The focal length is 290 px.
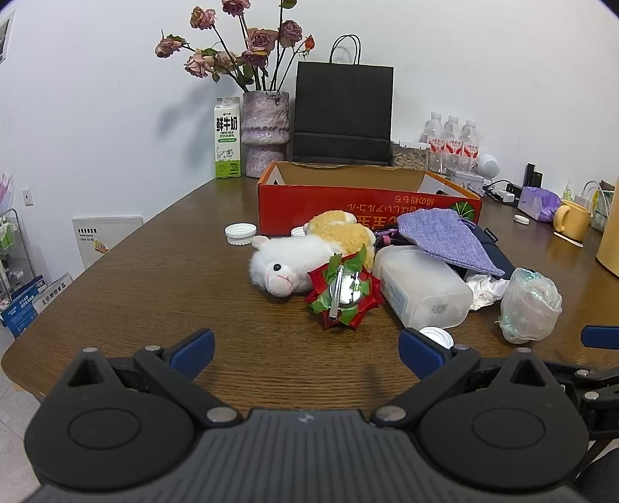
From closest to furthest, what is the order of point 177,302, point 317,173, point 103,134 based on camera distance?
1. point 177,302
2. point 317,173
3. point 103,134

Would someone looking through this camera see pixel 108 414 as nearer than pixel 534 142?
Yes

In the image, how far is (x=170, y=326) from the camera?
22.3cm

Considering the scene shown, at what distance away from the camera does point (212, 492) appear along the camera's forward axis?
0.035 metres

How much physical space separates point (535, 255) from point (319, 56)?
758 millimetres

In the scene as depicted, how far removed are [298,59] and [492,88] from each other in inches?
25.03

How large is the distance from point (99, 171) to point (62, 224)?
39.5 centimetres

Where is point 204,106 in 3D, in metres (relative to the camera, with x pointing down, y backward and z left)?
(-0.483, -0.783, 0.327)

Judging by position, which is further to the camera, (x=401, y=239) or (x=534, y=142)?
(x=534, y=142)

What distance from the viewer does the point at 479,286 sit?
24.8 cm

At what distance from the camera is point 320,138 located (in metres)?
0.714

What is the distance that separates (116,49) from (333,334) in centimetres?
118.2

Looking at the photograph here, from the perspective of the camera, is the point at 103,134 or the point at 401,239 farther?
the point at 103,134

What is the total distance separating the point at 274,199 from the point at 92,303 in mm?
258

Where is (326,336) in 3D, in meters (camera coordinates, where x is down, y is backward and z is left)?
(0.061, -0.223, -0.015)

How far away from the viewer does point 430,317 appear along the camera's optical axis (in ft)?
0.711

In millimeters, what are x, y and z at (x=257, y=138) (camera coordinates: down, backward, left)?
(-316, -709, 131)

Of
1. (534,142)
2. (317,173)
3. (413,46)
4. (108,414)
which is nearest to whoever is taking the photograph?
(108,414)

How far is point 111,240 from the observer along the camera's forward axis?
39.49 inches

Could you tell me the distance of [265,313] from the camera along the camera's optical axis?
0.246m

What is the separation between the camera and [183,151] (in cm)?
85.0

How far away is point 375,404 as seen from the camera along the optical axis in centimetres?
16.3

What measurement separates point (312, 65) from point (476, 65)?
0.545 meters
